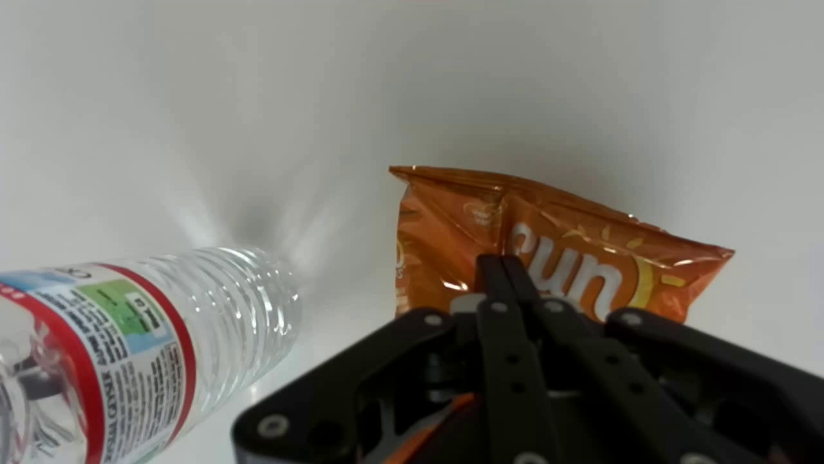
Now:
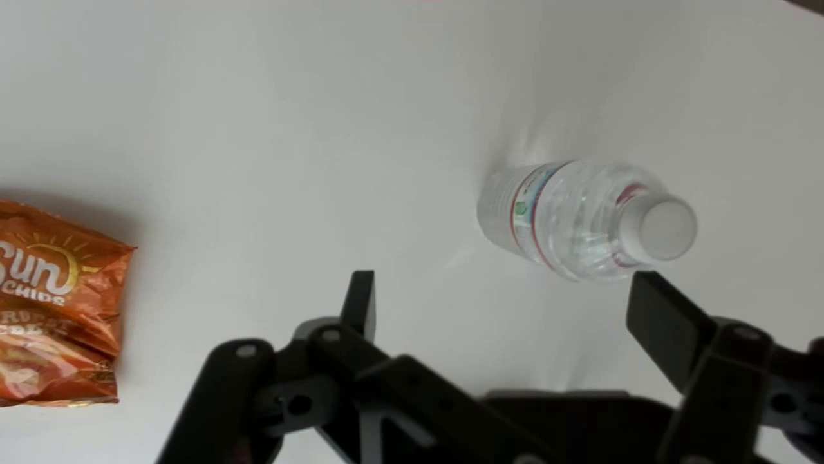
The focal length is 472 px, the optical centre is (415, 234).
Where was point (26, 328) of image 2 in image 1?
hidden
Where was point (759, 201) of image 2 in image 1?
out of view
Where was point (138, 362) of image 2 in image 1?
hidden
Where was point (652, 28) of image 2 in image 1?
out of view
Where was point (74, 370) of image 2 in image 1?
hidden
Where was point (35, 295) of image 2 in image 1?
hidden
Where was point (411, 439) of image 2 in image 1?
on the gripper
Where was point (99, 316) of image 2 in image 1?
hidden
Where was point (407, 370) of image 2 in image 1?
on the gripper
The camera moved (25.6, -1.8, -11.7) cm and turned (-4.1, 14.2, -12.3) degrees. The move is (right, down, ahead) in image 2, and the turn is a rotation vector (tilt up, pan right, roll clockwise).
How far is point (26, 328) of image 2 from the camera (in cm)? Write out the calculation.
Match in image 1: hidden, so can't triangulate
Estimated depth ≈ 31.3 cm
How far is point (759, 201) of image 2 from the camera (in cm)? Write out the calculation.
Match in image 1: out of view, so can't triangulate
Estimated depth ≈ 39.5 cm
